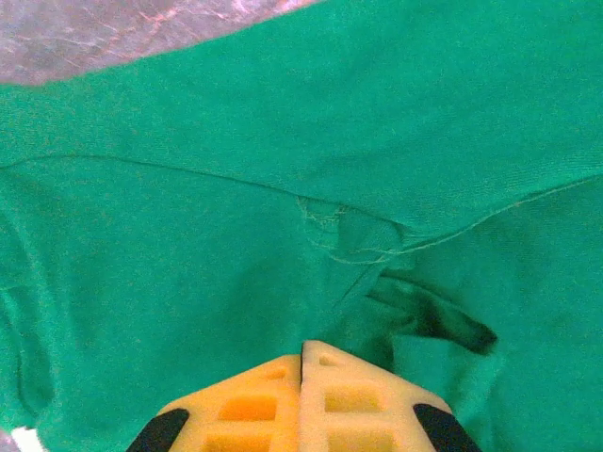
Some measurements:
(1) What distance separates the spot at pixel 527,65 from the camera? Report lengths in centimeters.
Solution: About 12.1cm.
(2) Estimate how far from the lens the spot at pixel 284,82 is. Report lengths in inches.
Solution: 5.4in, roughly.
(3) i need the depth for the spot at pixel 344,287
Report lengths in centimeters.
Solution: 13.8cm.
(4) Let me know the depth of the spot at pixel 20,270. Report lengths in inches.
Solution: The spot at pixel 20,270 sits about 6.5in away.
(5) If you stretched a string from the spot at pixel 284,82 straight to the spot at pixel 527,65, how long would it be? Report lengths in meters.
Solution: ~0.083m
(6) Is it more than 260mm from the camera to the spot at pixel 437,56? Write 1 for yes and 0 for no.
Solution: 0
